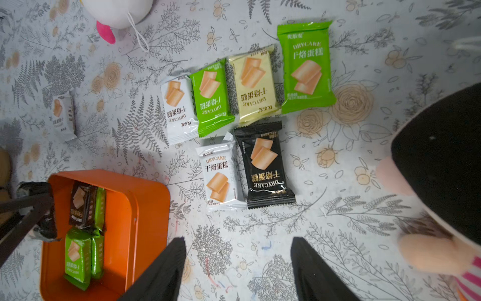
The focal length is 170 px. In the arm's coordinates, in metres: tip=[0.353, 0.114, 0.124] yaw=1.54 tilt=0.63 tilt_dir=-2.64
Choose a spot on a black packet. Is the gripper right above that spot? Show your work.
Black packet: at (269, 191)
Going straight down, the gripper lands at: (269, 206)
Error right in the image: about 0.002 m
Error up in the image: about 0.016 m
Image right, in the arm's axes = (cos(yaw), sin(yaw)) = (cos(1.54), sin(1.54)) = (0.031, 1.000)
Image up, in the arm's axes = (-sin(yaw), cos(yaw)) = (-1.000, 0.031)
Move = error right * image right + error up * image up = 0.002 * (0.031, 1.000) + 0.016 * (-1.000, 0.031) = (-0.016, 0.002) m
Goal = tip + move = (0.353, 0.114) + (-0.016, 0.002) = (0.337, 0.116) m
Distance to move = sqrt((-0.016)^2 + 0.002^2) = 0.016 m
Lined up (within 0.02 m)? 0.016 < 0.02, so yes
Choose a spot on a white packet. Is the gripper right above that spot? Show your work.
White packet: at (223, 187)
Going straight down, the gripper lands at: (269, 206)
Error right in the image: about -0.054 m
Error up in the image: about 0.017 m
Image right, in the arm's axes = (cos(yaw), sin(yaw)) = (cos(1.54), sin(1.54)) = (0.031, 1.000)
Image up, in the arm's axes = (-sin(yaw), cos(yaw)) = (-1.000, 0.031)
Move = error right * image right + error up * image up = -0.054 * (0.031, 1.000) + 0.017 * (-1.000, 0.031) = (-0.019, -0.053) m
Goal = tip + move = (0.353, 0.114) + (-0.019, -0.053) = (0.334, 0.061) m
Distance to move = sqrt((-0.019)^2 + (-0.053)^2) = 0.056 m
Lined up (within 0.02 m)? 0.056 >= 0.02, so no
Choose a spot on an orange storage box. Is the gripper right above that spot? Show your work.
Orange storage box: at (137, 201)
Going straight down, the gripper lands at: (269, 206)
Error right in the image: about -0.148 m
Error up in the image: about 0.000 m
Image right, in the arm's axes = (cos(yaw), sin(yaw)) = (cos(1.54), sin(1.54)) = (0.031, 1.000)
Image up, in the arm's axes = (-sin(yaw), cos(yaw)) = (-1.000, 0.031)
Move = error right * image right + error up * image up = -0.148 * (0.031, 1.000) + 0.000 * (-1.000, 0.031) = (-0.005, -0.148) m
Goal = tip + move = (0.353, 0.114) + (-0.005, -0.148) = (0.348, -0.034) m
Distance to move = sqrt((-0.005)^2 + (-0.148)^2) = 0.148 m
Lined up (within 0.02 m)? 0.148 >= 0.02, so no
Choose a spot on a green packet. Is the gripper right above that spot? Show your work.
Green packet: at (304, 38)
Going straight down, the gripper lands at: (269, 206)
Error right in the image: about 0.039 m
Error up in the image: about 0.162 m
Image right, in the arm's axes = (cos(yaw), sin(yaw)) = (cos(1.54), sin(1.54)) = (0.031, 1.000)
Image up, in the arm's axes = (-sin(yaw), cos(yaw)) = (-1.000, 0.031)
Move = error right * image right + error up * image up = 0.039 * (0.031, 1.000) + 0.162 * (-1.000, 0.031) = (-0.161, 0.044) m
Goal = tip + move = (0.353, 0.114) + (-0.161, 0.044) = (0.192, 0.158) m
Distance to move = sqrt((-0.161)^2 + 0.044^2) = 0.167 m
Lined up (within 0.02 m)? 0.167 >= 0.02, so no
